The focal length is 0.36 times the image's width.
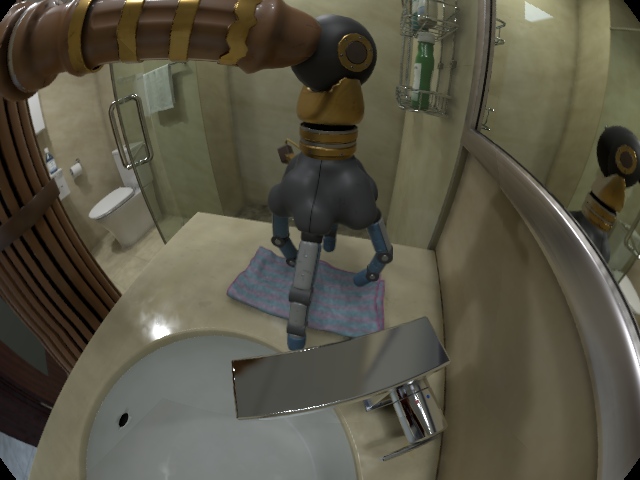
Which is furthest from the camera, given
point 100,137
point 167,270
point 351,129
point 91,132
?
point 100,137

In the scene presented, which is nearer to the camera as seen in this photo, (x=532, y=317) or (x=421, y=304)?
(x=532, y=317)

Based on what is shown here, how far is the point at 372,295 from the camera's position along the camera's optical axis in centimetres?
36.6

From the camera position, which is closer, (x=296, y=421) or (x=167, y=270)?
(x=296, y=421)

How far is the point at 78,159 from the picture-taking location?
123.1 cm

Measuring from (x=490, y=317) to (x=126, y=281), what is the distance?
2.024 meters

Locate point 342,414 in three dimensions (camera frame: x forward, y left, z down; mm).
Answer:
(231, -28, 216)

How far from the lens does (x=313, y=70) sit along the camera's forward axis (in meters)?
0.155

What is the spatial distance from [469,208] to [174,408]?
2.084 feet

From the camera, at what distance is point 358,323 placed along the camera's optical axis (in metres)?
0.331

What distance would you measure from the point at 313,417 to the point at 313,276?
0.284m

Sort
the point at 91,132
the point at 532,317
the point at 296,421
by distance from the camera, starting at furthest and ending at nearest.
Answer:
the point at 91,132 → the point at 296,421 → the point at 532,317

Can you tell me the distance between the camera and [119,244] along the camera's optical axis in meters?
1.645

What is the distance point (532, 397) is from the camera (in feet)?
0.304

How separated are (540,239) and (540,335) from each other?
75mm

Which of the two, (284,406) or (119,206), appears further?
(119,206)

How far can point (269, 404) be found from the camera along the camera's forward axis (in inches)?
5.19

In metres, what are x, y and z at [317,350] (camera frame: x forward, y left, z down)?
(0.166, 0.002, 0.085)

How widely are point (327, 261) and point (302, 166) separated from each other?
24.5cm

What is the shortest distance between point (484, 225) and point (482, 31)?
0.909 feet

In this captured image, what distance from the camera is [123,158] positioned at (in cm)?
55.8

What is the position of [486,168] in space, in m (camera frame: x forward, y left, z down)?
(0.216, -0.195, -0.084)

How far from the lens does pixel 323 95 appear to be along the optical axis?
17.1 centimetres
